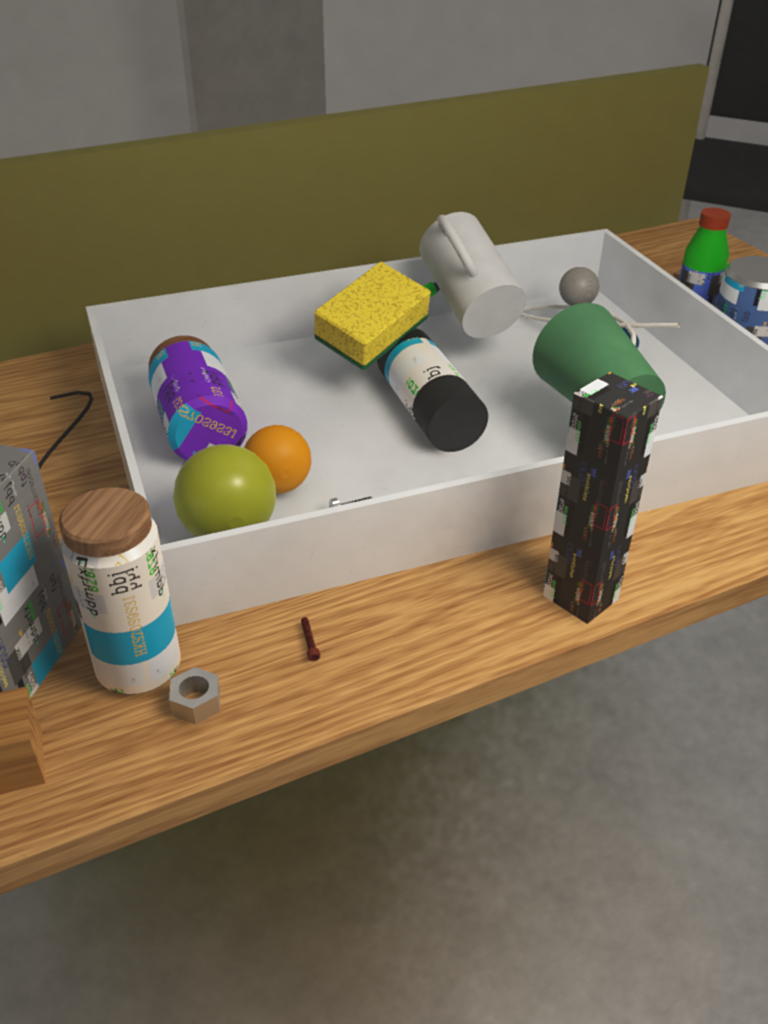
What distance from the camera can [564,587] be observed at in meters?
0.72

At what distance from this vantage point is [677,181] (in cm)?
136.2

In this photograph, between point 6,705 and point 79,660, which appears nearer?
point 6,705

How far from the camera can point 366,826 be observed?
146.2cm

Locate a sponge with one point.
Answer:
(371, 315)

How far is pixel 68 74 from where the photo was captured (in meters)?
2.90

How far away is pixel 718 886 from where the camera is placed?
138.8 centimetres

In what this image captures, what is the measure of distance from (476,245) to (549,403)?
175 mm

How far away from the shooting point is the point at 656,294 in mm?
1049

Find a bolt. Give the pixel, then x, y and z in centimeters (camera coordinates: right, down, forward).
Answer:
(310, 642), at (-5.4, 9.5, 69.7)

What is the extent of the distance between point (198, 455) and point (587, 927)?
0.96 meters

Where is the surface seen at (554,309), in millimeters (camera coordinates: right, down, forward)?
(200, -238, 1120)

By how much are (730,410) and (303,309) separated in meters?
0.46

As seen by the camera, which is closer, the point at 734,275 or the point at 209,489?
the point at 209,489

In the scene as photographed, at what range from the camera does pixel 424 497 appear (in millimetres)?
729

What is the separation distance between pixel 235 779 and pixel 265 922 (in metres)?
0.83

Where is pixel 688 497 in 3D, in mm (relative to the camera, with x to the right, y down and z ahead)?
(268, -13, 839)

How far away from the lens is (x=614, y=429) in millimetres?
618

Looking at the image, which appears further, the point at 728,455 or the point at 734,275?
the point at 734,275
